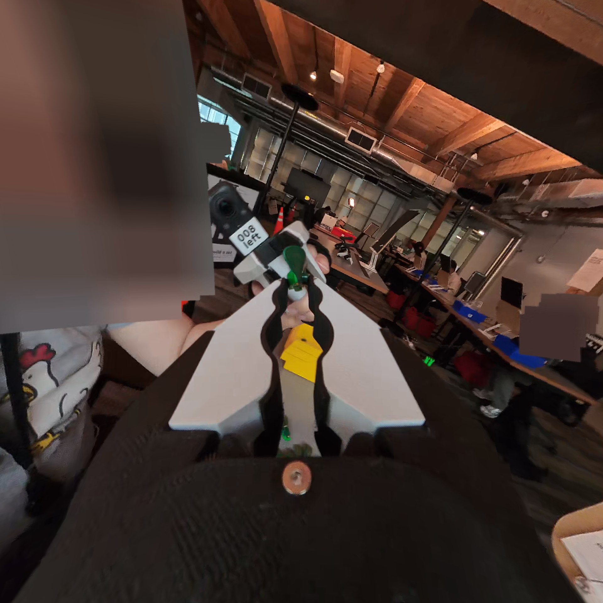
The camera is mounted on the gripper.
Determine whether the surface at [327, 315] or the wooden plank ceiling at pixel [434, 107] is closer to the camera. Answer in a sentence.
From the camera's viewpoint, the closer of the surface at [327, 315] and the wooden plank ceiling at pixel [434, 107] is the surface at [327, 315].
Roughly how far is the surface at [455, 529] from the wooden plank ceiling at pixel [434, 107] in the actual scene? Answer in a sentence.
Going straight from the surface at [455, 529] to the wooden plank ceiling at pixel [434, 107] covers 638.2 centimetres.
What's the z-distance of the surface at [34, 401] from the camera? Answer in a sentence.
The distance from the camera to the surface at [34, 401] is 27.7 centimetres.
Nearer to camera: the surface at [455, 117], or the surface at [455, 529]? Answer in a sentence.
Looking at the surface at [455, 117] and the surface at [455, 529], what sits nearer the lens is the surface at [455, 529].
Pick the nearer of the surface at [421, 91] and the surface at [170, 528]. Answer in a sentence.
Of the surface at [421, 91] and the surface at [170, 528], the shallower in depth is the surface at [170, 528].
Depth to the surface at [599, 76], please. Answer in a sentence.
Measured from the camera, the surface at [599, 76] is 208.0 centimetres away.
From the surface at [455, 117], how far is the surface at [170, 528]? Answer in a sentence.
Taking depth into account, the surface at [455, 117] and the surface at [170, 528] are 645.9 centimetres apart.
